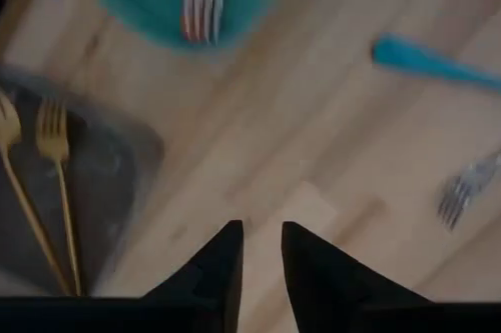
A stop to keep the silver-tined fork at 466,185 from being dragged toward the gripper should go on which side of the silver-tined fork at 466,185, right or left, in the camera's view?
Left.
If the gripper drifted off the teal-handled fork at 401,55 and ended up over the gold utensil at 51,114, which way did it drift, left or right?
Left.
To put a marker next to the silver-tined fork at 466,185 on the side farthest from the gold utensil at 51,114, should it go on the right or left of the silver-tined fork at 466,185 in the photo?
Right.
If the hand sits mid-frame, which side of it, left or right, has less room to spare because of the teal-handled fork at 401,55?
Right.
